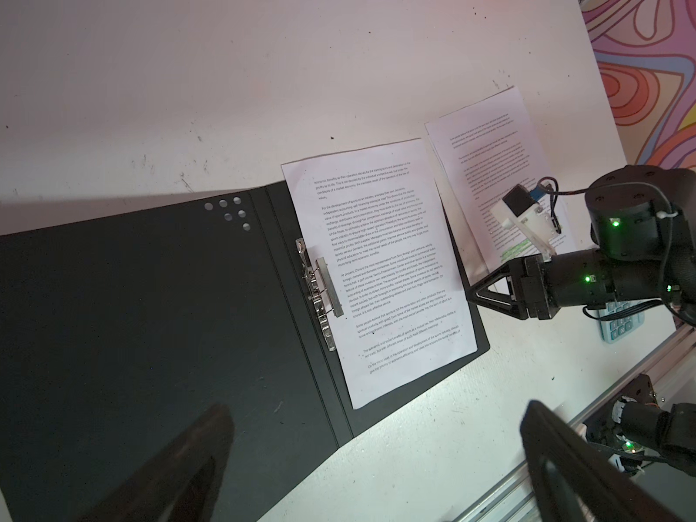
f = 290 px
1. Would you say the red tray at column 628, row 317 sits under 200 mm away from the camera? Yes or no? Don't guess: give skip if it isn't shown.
skip
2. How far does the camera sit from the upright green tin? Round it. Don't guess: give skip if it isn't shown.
skip
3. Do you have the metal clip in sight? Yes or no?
Yes.
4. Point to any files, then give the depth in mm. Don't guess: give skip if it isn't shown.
column 389, row 270, 394 mm
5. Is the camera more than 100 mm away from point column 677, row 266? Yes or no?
Yes.
